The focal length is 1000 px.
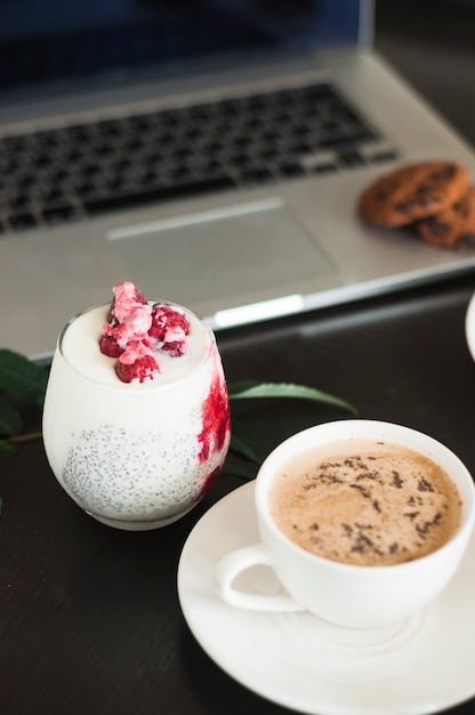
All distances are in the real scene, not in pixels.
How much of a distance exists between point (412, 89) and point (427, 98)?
0.14 ft

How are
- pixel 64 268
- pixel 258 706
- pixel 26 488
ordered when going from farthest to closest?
1. pixel 64 268
2. pixel 26 488
3. pixel 258 706

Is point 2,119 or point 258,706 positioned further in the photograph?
point 2,119

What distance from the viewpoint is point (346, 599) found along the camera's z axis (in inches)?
20.0

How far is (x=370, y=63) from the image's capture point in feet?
3.81

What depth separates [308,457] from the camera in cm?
58

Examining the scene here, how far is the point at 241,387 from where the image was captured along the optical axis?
71cm

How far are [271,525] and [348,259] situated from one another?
40 cm

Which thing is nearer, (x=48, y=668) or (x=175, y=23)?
(x=48, y=668)

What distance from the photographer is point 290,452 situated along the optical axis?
0.57 metres

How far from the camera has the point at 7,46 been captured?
1.05 metres

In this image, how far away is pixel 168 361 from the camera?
57 centimetres

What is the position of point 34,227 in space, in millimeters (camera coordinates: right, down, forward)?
(-184, -118, 912)

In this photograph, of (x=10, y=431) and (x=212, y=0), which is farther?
(x=212, y=0)

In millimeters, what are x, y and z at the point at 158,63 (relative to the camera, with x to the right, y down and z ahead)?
(-88, -328, 1119)

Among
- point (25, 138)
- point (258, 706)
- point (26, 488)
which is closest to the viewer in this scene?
point (258, 706)

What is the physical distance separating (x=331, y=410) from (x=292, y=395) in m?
0.04

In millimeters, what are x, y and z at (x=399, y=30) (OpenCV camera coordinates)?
(218, -440, 1353)

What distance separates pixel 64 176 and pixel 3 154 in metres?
0.07

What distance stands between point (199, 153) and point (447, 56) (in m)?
0.46

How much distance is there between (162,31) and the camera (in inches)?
43.4

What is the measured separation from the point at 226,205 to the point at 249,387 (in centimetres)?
29

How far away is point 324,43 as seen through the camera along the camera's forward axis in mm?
1167
